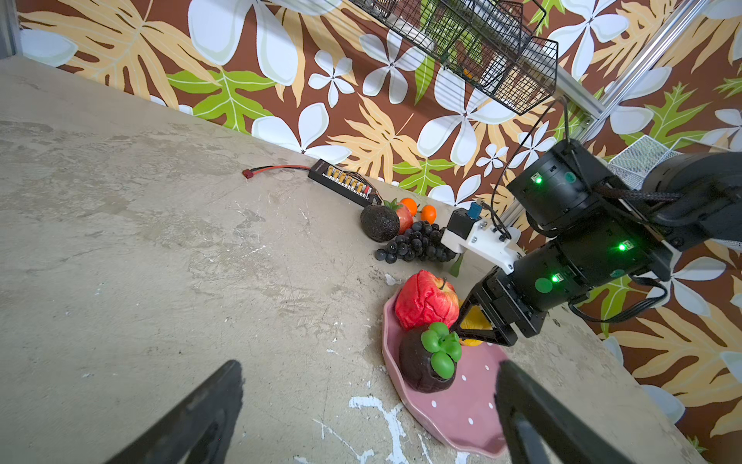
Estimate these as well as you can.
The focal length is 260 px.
<question>Determine the 3D coordinates of the avocado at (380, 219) in the camera frame, defined as x forward, y right, z up, and express them in inches.</question>
<answer>(16.9, 0.7, 0.6)</answer>
<question>Compute the position of the red apple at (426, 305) relative to the camera in inches. Axis convention: x forward, y right, z up.</question>
<answer>(11.6, 2.5, -3.2)</answer>
